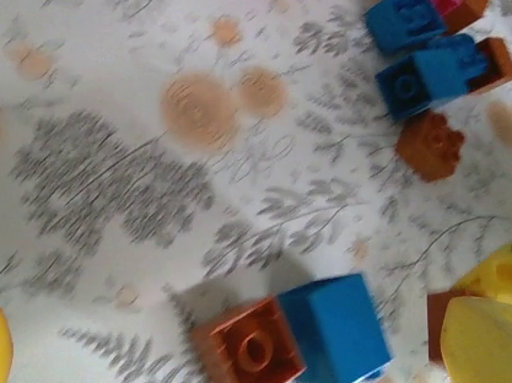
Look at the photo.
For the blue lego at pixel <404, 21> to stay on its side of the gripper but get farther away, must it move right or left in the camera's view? right
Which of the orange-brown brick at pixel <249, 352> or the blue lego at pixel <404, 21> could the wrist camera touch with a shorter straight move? the orange-brown brick
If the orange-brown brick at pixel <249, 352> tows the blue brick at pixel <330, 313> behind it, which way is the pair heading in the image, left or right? left
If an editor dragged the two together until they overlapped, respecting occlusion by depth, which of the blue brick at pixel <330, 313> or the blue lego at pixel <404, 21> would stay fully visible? the blue brick
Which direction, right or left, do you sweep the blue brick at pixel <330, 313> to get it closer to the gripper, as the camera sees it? left
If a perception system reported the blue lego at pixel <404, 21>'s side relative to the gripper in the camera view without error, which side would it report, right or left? right
